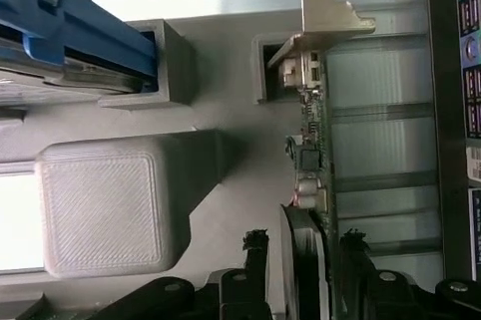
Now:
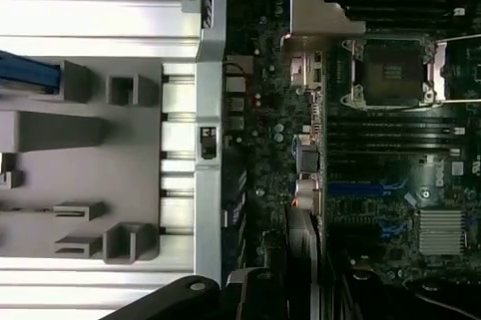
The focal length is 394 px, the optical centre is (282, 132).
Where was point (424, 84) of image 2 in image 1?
out of view
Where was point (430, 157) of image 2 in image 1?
out of view
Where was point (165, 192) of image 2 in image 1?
hidden
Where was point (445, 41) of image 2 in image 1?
out of view
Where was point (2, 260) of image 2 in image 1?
out of view
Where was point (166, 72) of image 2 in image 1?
hidden
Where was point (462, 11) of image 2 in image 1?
out of view
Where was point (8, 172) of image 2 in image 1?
hidden
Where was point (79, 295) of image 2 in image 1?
out of view
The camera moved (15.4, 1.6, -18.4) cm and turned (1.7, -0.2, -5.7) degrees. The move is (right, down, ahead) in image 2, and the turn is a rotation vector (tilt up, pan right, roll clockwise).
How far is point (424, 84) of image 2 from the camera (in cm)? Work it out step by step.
In image 1: out of view, so can't triangulate
Estimated depth ≈ 39.0 cm
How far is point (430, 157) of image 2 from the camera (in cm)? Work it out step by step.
In image 1: out of view, so can't triangulate
Estimated depth ≈ 39.2 cm
